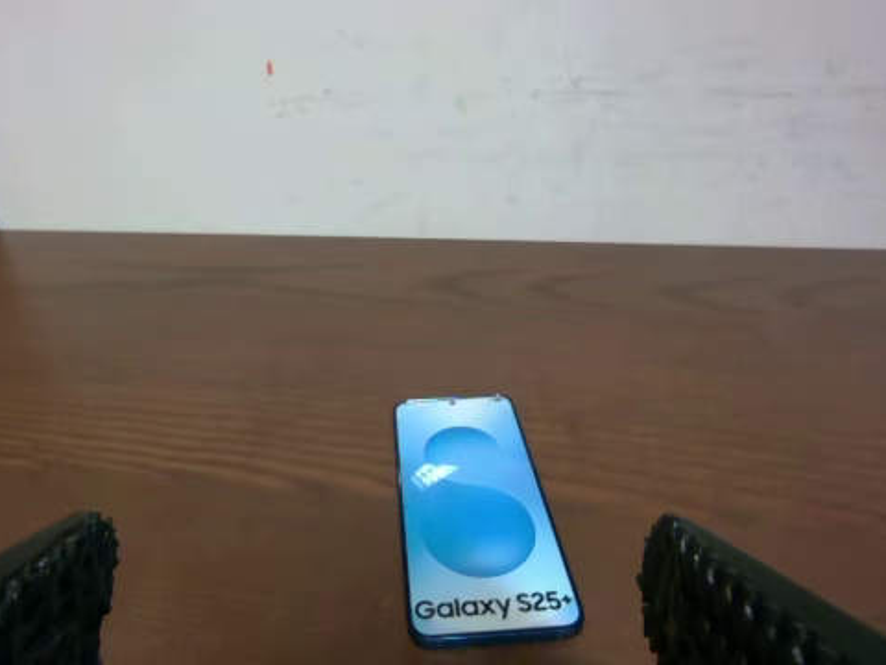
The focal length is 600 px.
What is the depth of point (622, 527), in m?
0.300
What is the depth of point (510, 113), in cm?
54.1
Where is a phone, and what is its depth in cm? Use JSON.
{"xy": [486, 575], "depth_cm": 27.0}
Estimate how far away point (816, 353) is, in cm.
41.9
